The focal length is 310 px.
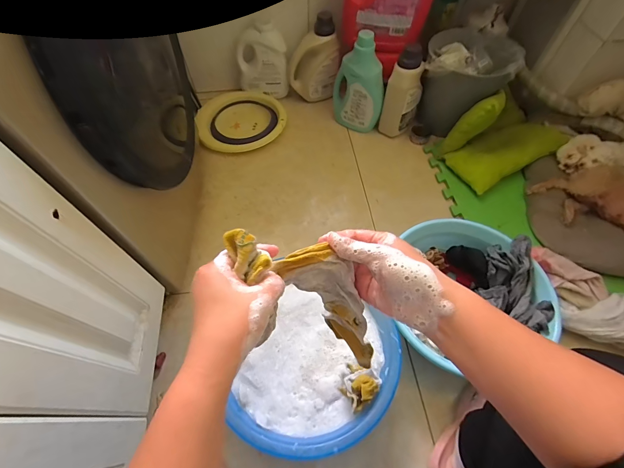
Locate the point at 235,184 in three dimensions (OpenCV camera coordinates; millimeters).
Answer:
(-242, -158, 959)

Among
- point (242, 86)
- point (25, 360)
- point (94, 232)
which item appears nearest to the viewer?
point (25, 360)

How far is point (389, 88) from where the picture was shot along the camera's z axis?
96.0cm

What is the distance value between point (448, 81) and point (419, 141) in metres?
0.20

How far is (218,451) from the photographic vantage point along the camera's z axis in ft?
0.67

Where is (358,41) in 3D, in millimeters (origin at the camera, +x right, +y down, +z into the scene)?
(131, -550, 873)

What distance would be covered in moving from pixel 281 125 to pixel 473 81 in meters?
0.59

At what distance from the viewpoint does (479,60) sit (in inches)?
35.11

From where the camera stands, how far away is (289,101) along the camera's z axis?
1140 millimetres

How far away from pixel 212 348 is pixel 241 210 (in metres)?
0.72

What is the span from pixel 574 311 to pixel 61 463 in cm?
97.0

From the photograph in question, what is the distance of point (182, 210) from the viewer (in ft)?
2.66

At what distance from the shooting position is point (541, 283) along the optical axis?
0.66 metres

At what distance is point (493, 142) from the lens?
103.5 centimetres

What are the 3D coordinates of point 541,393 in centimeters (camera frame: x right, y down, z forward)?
(16.2, 11.2, 22.0)

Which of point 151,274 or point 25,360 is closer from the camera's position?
point 25,360

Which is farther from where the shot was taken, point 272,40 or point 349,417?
point 272,40

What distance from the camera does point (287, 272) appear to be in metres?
0.30

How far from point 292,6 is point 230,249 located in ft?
3.37

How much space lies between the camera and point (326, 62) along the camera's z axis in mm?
1061

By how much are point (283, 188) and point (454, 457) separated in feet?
2.52

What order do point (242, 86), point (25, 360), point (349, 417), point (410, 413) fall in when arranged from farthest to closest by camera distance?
point (242, 86)
point (410, 413)
point (349, 417)
point (25, 360)

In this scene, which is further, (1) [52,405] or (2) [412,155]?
(2) [412,155]
